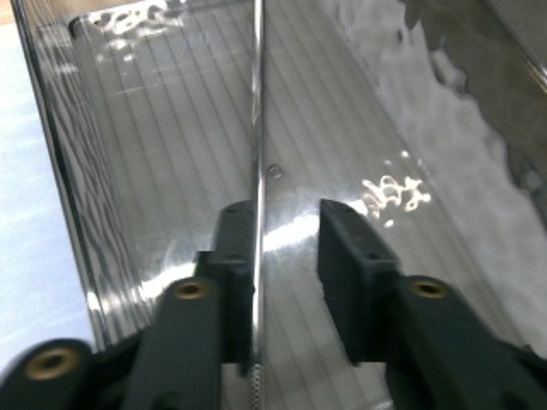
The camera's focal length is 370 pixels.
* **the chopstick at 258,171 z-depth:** 18.2 centimeters
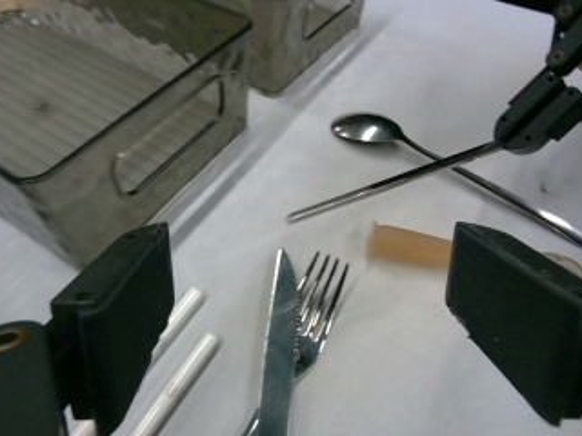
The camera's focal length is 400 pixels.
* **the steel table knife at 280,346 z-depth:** 18.7 centimeters
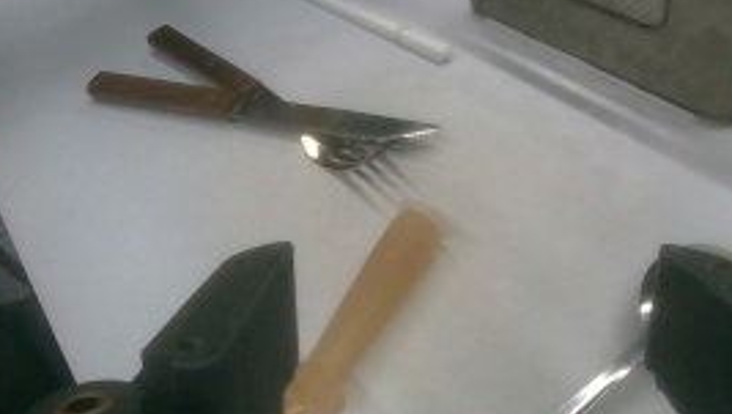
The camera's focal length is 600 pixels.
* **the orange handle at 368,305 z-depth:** 19.8 centimeters
